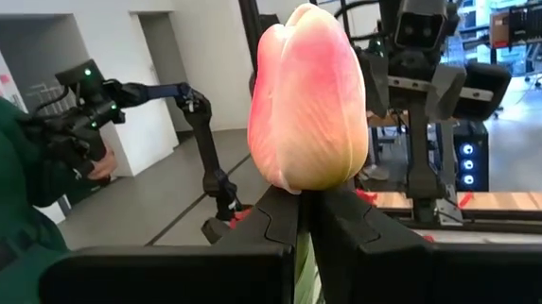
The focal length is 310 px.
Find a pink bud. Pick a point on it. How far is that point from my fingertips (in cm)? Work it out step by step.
Where the fingertips would meet: at (310, 184), depth: about 10.9 cm
Pink bud: at (308, 98), depth: about 7.5 cm
Forward = object depth - fingertip depth = 7.5 - 10.9 = -3.4 cm
Right of the fingertips: about -0.4 cm
Down from the fingertips: about -2.7 cm
Straight-line distance = sqrt(forward^2 + right^2 + down^2) = sqrt((-3.4)^2 + (-0.4)^2 + (-2.7)^2) = 4.4 cm
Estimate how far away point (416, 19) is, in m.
0.317
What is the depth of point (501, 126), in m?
3.350
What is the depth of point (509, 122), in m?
3.435
